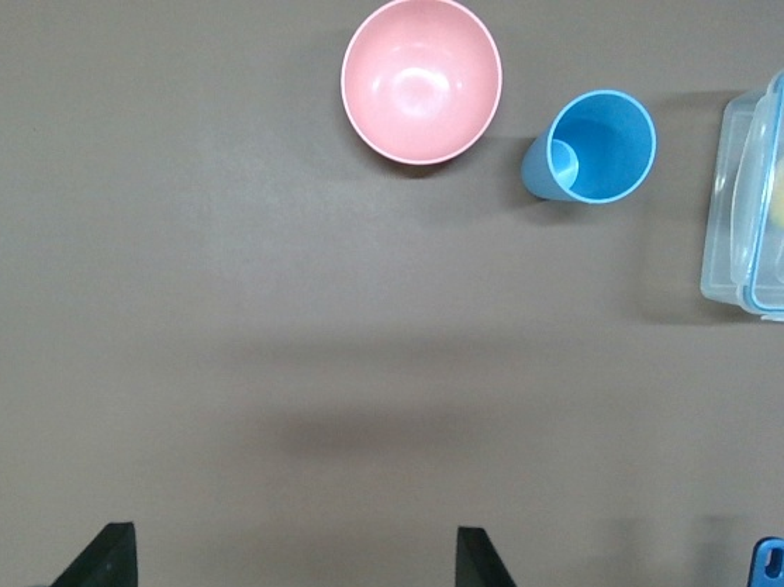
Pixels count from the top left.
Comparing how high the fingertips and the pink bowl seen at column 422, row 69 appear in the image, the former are lower.
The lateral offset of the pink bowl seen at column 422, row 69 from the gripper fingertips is 91 millimeters right.
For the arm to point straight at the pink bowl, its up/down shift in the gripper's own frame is 262 millimeters up.
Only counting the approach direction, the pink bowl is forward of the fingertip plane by 351 millimeters.
